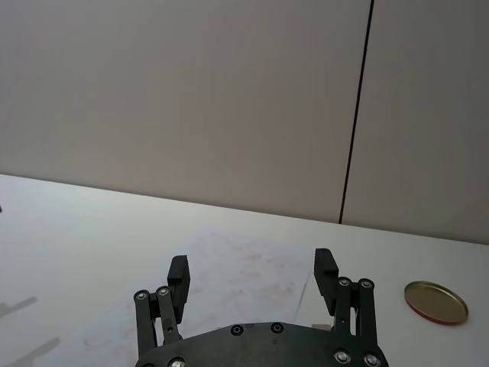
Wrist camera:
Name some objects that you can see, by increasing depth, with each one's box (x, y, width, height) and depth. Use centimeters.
- gold jar lid: [404, 281, 64, 44], 36.0 cm
- white paper sheet: [34, 226, 279, 141], 39.9 cm

